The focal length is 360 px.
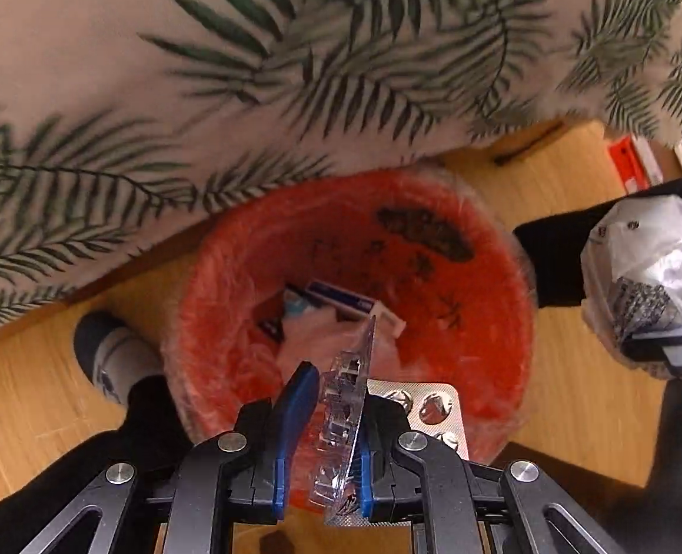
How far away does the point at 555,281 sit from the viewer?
0.38 meters

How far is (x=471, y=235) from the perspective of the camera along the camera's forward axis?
1.071 ft

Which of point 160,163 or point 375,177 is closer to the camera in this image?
point 160,163

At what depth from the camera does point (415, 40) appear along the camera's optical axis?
13.6 cm

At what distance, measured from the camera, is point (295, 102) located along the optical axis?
151mm

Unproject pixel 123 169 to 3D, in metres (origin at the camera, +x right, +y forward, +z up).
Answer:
(-0.091, 0.129, 0.047)

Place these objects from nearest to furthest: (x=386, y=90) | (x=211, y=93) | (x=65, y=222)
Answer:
(x=211, y=93)
(x=65, y=222)
(x=386, y=90)

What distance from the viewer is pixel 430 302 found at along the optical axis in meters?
0.44

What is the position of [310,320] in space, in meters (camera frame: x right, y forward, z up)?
(-0.037, 0.443, -0.053)

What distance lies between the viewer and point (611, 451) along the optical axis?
0.67m

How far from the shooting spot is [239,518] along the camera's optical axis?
63 millimetres

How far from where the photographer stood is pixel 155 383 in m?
0.40

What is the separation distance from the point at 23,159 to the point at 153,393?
371mm

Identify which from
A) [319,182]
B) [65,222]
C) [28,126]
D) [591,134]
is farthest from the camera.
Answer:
[591,134]

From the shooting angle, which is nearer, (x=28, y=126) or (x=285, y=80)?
(x=28, y=126)

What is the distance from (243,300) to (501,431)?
0.26m

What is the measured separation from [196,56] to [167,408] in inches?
14.92

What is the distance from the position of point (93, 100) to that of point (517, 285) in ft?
1.15

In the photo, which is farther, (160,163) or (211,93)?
(160,163)

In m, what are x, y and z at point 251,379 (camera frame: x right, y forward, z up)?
(-0.081, 0.315, -0.094)

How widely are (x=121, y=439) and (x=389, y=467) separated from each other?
32.0 cm

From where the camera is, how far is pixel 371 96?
170 millimetres

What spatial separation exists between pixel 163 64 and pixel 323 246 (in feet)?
1.04
